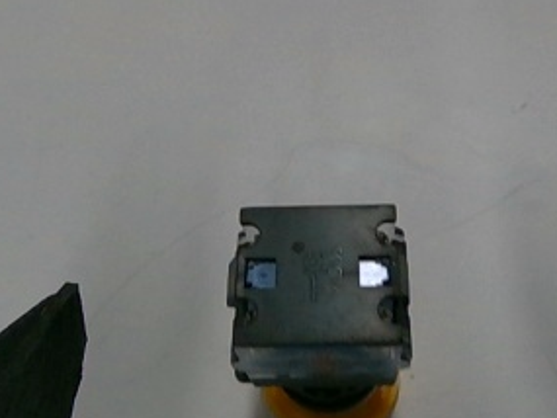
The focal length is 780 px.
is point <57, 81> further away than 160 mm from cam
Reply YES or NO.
YES.
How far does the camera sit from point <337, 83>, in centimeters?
29 cm from the camera.
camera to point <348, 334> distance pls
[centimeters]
That's 14 cm.
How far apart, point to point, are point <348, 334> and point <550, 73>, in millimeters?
Straight line: 184 mm.
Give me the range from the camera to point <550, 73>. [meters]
That's 0.28 m.
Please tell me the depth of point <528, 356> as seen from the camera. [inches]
Somewhere near 9 in.
